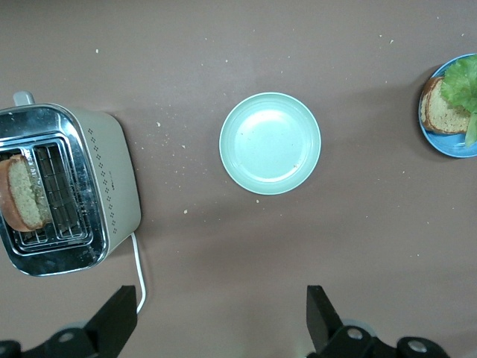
Operator: If the photo were rotated 180 degrees, which side would the toaster end up on, right or left?
Robot: Right
Operator: Do you agree or disagree: the gripper isn't to the right of the toaster in the wrist camera image.
Robot: Disagree
